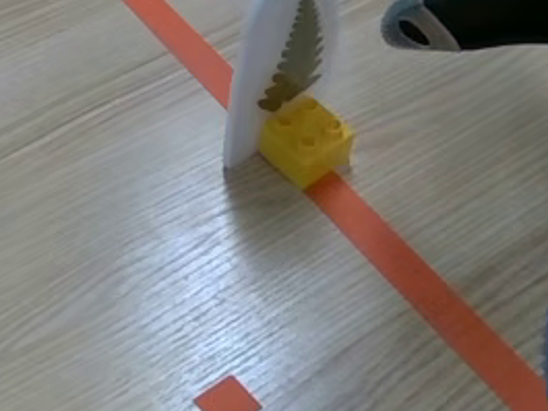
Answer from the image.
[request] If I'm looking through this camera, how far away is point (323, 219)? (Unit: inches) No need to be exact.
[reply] Maybe 15 in.
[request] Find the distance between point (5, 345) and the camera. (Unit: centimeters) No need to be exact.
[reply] 33 cm, roughly.
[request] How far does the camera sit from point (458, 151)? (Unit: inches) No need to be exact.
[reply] Maybe 16 in.
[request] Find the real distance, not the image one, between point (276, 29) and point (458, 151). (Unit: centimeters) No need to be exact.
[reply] Around 12 cm.
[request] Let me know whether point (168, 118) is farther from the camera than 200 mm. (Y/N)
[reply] Y
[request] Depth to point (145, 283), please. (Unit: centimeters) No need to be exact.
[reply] 36 cm, roughly.
